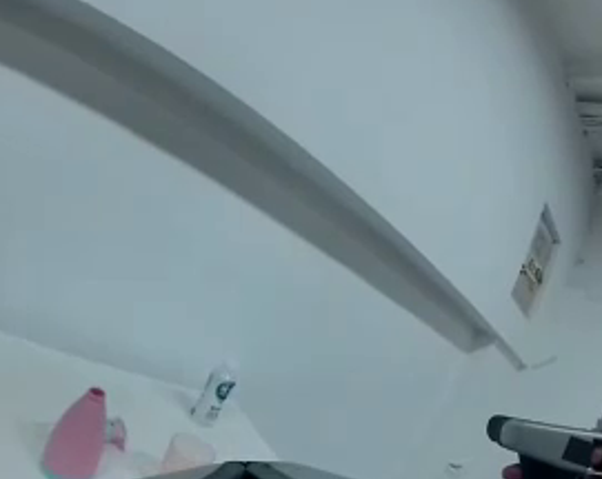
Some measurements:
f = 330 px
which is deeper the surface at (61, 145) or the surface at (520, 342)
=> the surface at (520, 342)
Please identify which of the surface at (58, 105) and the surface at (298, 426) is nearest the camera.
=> the surface at (58, 105)
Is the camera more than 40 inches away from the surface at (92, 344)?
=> no
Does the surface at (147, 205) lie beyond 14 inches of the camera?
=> yes
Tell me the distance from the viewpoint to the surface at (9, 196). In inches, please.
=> 23.9 inches
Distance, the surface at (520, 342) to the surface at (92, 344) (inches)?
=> 87.1 inches
